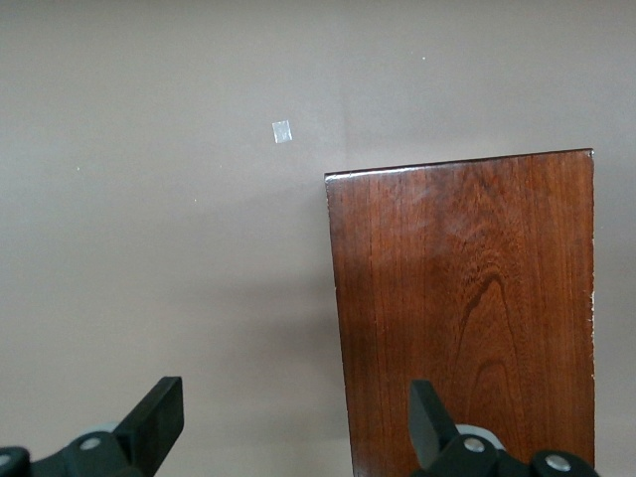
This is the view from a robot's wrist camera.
Could you estimate how far the spot at pixel (296, 103) is from the camera? -> The depth is 559 millimeters.
What's the camera's distance to the spot at pixel (348, 69)? -> Maybe 552 millimeters.
Range to the spot at pixel (39, 137)? -> Depth: 571 millimeters.
How far is the spot at pixel (97, 82) from me, looking through this camera? -> It's roughly 559 millimeters from the lens.
Tell me the distance between the spot at pixel (516, 242) and the spot at pixel (111, 410). -> ~653 millimeters
need distance the spot at pixel (296, 103) to the spot at pixel (39, 137) -> Straight line: 389 millimeters.
I wonder if the spot at pixel (516, 242) is further away from the camera than the spot at pixel (239, 196). -> No.
